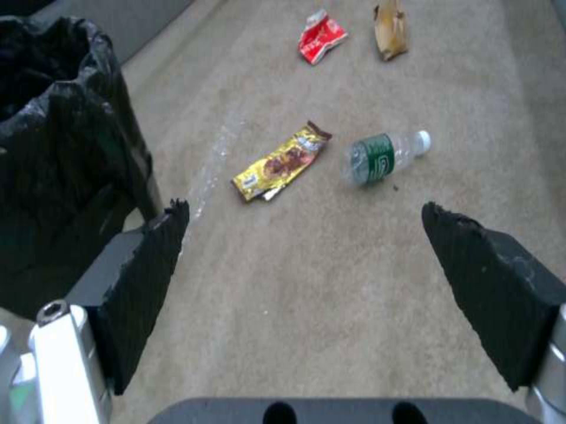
From the camera's viewpoint, the farther of the gold wrapper at 276,169 and the bottle is the gold wrapper.
The camera is separated from the red-and-white packet by 84.1 cm.
The distance from the camera to the tan wrapper at 390,18 is 78.1 cm.
The span of the gold wrapper at 276,169 from edge to edge is 6.7 cm.
